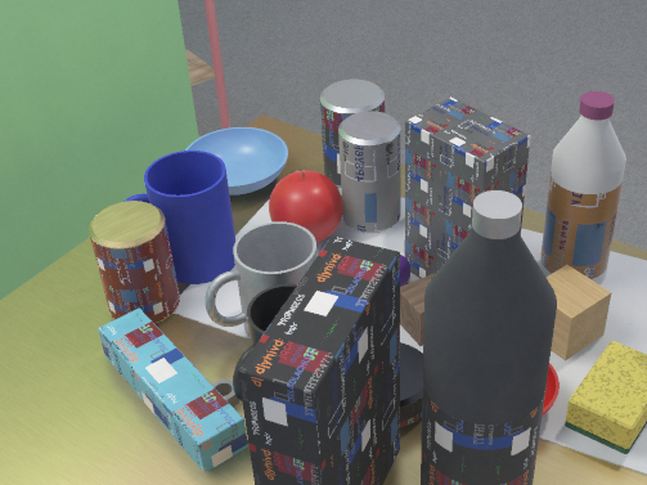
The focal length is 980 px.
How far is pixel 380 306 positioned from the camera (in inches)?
27.60

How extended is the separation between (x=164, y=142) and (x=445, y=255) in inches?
21.93

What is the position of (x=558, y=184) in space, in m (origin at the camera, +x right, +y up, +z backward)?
(0.225, 0.055, -0.941)

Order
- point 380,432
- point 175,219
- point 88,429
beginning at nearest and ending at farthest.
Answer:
point 380,432 → point 88,429 → point 175,219

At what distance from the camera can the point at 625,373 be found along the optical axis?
86.3 centimetres

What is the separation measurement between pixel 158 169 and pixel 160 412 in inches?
10.81

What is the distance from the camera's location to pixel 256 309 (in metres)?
0.886

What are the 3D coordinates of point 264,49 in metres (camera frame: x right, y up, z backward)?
(-0.173, 0.564, -2.881)

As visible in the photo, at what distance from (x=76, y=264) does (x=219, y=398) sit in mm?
306

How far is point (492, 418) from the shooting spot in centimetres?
66.8

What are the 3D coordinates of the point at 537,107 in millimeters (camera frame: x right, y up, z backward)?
(553, 350, -2552)

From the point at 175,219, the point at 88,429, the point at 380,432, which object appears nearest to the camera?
the point at 380,432

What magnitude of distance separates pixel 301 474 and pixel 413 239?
0.390 metres

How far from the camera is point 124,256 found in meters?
0.932

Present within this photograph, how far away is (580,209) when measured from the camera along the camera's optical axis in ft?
3.080

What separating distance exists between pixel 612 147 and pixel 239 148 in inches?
19.12

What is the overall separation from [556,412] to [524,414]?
0.712 feet

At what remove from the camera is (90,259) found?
108.7 cm

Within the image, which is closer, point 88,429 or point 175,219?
point 88,429

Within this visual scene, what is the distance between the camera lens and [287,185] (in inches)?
41.36

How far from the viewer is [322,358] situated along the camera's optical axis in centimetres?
63.4
